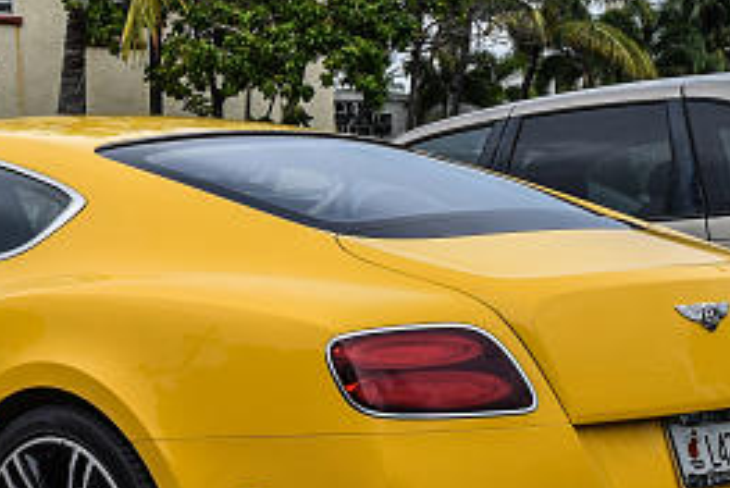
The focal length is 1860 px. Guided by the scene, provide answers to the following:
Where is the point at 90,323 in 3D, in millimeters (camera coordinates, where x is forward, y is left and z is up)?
(4285, 635, -184)

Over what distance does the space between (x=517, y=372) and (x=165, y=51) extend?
24.6m

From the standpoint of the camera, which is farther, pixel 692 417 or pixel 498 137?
pixel 498 137

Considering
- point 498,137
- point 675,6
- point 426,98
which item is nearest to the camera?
point 498,137

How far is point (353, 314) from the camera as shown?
3988mm

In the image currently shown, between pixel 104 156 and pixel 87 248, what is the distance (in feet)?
1.18

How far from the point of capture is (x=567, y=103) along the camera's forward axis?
749 cm

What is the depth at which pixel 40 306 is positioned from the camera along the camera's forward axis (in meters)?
4.42

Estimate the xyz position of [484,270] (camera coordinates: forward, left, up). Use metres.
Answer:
(4.20, -0.26, -0.06)

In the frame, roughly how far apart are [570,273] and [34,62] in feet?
94.5

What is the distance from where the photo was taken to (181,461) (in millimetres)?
4051

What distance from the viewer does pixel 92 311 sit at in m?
4.30

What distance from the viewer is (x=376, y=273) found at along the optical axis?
4.15 metres

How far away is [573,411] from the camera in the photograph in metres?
4.06

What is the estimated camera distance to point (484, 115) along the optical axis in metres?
7.83

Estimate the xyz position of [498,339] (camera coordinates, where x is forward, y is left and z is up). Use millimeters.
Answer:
(4033, -282, -204)

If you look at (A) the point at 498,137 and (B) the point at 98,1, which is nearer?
(A) the point at 498,137

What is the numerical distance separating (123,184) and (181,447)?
0.86 m

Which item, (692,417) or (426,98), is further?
(426,98)

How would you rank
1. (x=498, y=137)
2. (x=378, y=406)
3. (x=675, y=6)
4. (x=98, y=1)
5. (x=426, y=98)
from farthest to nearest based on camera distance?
1. (x=675, y=6)
2. (x=426, y=98)
3. (x=98, y=1)
4. (x=498, y=137)
5. (x=378, y=406)

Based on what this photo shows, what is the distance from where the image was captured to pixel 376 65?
28.4 meters

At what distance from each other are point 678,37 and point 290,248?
188 feet

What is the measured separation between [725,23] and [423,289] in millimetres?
63134
